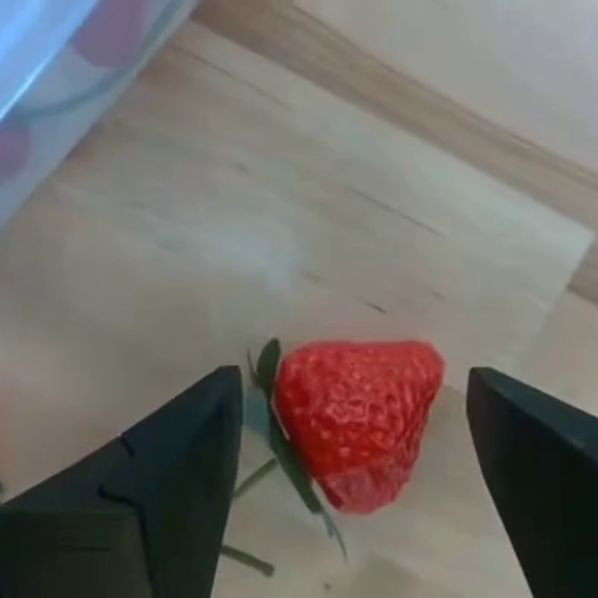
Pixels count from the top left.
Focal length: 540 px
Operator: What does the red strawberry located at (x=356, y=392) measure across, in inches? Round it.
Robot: 1 in
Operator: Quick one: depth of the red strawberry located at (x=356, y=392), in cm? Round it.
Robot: 10 cm
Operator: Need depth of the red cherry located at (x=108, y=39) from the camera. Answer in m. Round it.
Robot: 0.11 m
